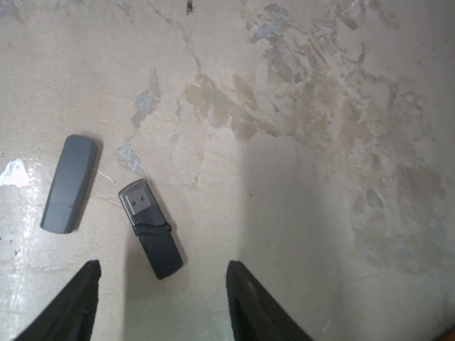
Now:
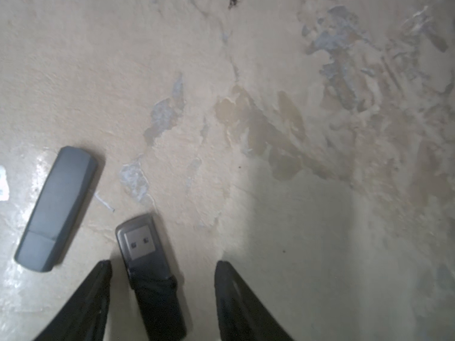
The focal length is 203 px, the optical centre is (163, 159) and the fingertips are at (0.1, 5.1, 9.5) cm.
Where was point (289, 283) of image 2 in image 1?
[257, 218]
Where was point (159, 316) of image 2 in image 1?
[159, 254]
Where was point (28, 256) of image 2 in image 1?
[52, 223]
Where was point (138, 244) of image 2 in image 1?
[137, 202]
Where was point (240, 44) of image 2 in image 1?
[199, 41]
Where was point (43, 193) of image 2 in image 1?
[56, 175]
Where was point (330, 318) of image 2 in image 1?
[291, 240]
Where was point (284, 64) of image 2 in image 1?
[235, 53]
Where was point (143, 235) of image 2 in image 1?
[140, 195]
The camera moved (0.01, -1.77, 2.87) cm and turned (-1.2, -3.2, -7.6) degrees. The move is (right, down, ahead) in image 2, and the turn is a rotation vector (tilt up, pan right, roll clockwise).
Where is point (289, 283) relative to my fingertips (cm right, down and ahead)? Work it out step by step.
Same point in image 1: (257, 218)
Lens distortion: small
With the camera's turn undone = (257, 218) rotated by (1.2, 3.2, 7.6) degrees = (262, 228)
Shift in y = 228 − 283 = -55 px
Pixels from centre = 228 − 159 = 69 px
Depth = (focal length × move down − pixels from centre × move ahead) / shift = (203 × (-1.77) − 69 × 2.87) / (-55) = (-359.31 − 198.03) / (-55) = -557.34 / (-55) = 10.1 cm
Right of the camera ≈ 6.3 cm
Down from the camera ≈ 5.8 cm
From the fingertips = (right, down, depth) − fingertips = (6.3, 5.8, 10.1) − (0.1, 5.1, 9.5) = (6.2, 0.7, 0.6) cm
Would the fingertips close on that exact spot? no
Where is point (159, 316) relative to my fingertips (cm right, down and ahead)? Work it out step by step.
Same point in image 1: (159, 254)
Lens distortion: small
With the camera's turn undone = (159, 254) rotated by (1.2, 3.2, 7.6) degrees = (158, 248)
Shift in y = 248 − 316 = -68 px
Pixels from centre = 248 − 159 = 89 px
Depth = (focal length × move down − pixels from centre × move ahead) / shift = (203 × (-1.77) − 89 × 2.87) / (-68) = (-359.31 − 255.43) / (-68) = -614.74 / (-68) = 9.0 cm
Right of the camera ≈ -0.2 cm
Down from the camera ≈ 6.6 cm
From the fingertips = (right, down, depth) − fingertips = (-0.2, 6.6, 9.0) − (0.1, 5.1, 9.5) = (-0.3, 1.5, -0.5) cm
Would the fingertips close on that exact spot? maybe
